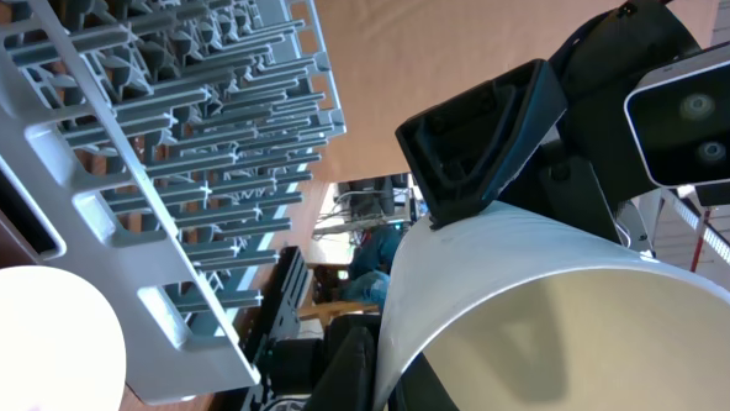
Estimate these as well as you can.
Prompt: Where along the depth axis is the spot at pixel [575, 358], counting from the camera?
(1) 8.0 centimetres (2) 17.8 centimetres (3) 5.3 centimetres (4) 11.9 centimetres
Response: 4

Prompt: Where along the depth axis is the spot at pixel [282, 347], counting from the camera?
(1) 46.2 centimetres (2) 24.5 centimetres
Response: 1

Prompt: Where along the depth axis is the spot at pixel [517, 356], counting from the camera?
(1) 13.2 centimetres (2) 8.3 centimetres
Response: 1

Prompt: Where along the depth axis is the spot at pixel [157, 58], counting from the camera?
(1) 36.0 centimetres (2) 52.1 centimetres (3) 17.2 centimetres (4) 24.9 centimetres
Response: 1

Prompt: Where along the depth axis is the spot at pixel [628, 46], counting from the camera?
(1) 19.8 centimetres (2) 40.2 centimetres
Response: 1

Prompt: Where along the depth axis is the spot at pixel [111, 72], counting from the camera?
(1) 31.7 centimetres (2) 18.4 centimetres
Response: 1

